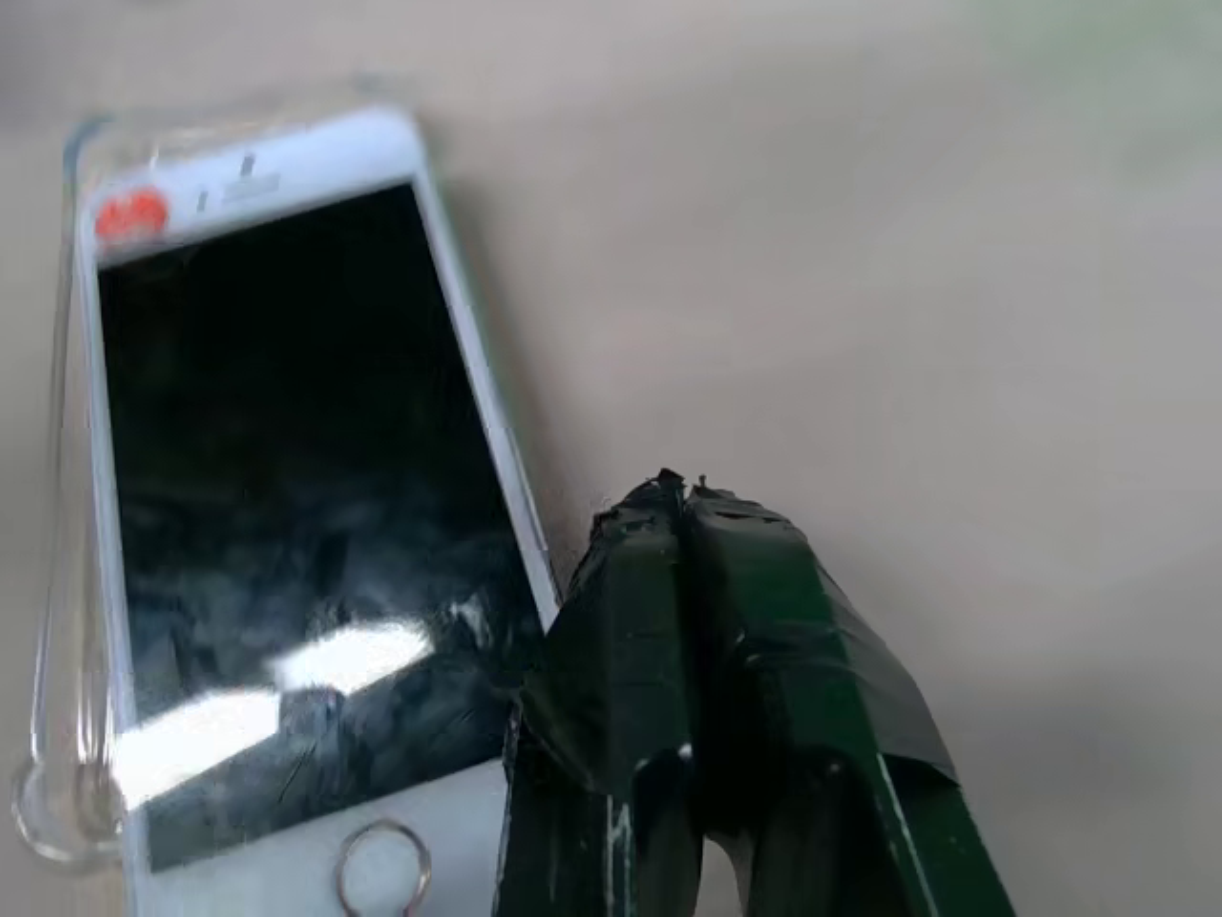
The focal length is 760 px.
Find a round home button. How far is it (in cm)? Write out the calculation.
Location: (380, 864)
Opposite edges: (337, 869), (428, 869)
Size in the image = 428 - 337 = 91 px
Actual size ≈ 1.1 cm
Distance from the camera = focal length × actual size / size in the image = 760 × 1.1 / 91 = 9.2 cm
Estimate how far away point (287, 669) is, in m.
0.099
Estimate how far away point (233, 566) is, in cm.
10.5
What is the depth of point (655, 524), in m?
0.083
